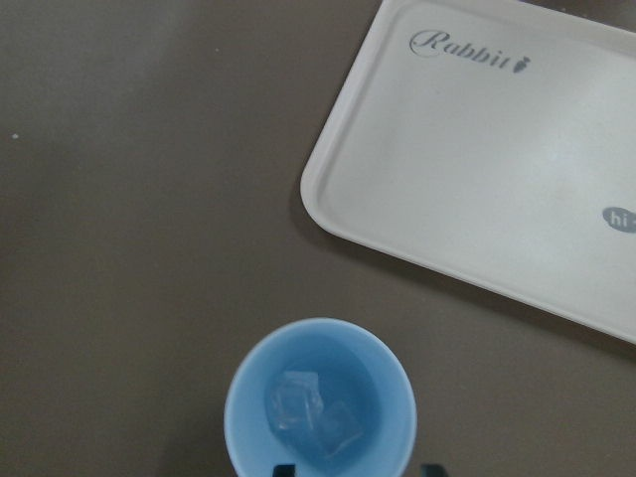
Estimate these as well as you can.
Operator: Using depth, how far is the point at (326, 31) from the point at (495, 92)?
(A) 13.4 cm (B) 20.5 cm (C) 8.8 cm
Robot: A
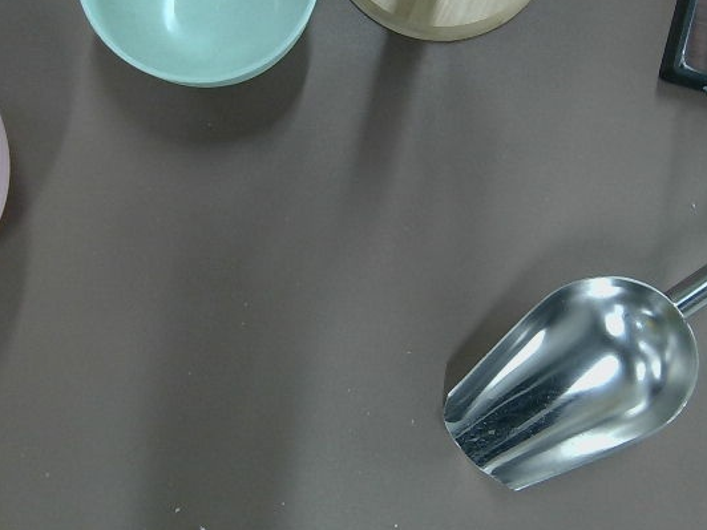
Operator: Using depth, how far is the point at (304, 449) from the point at (150, 404)?
(A) 4.3 cm (B) 9.9 cm (C) 6.5 cm (D) 15.0 cm
Robot: B
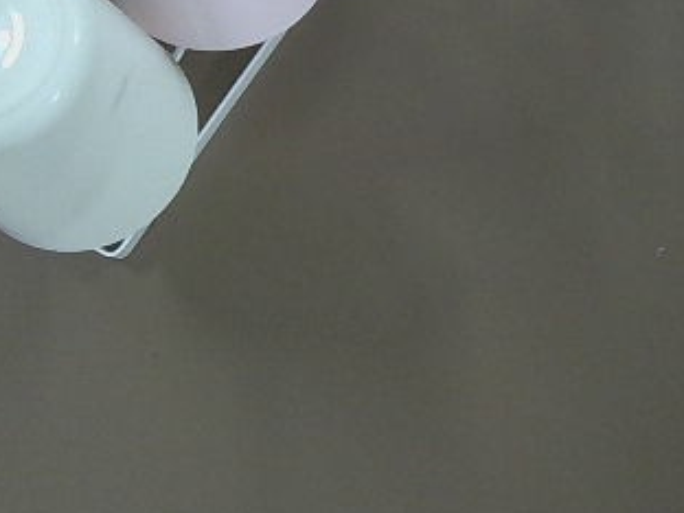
Operator: Using depth, how far is the point at (595, 62) from the point at (362, 294)?
(A) 8.9 cm (B) 13.4 cm (C) 5.9 cm
Robot: B
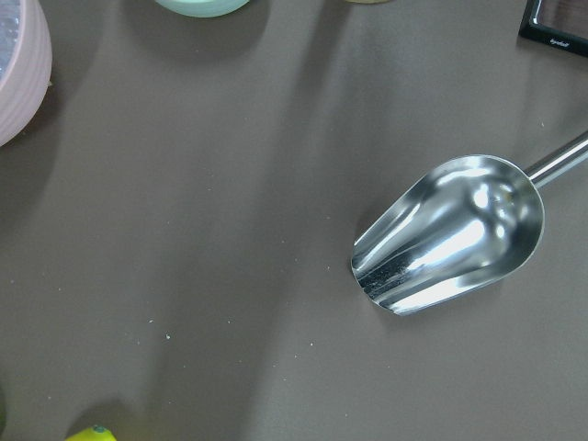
Operator: Using depth, how far is the point at (9, 393) from the point at (498, 193)?
(A) 42.4 cm (B) 23.7 cm
Robot: A
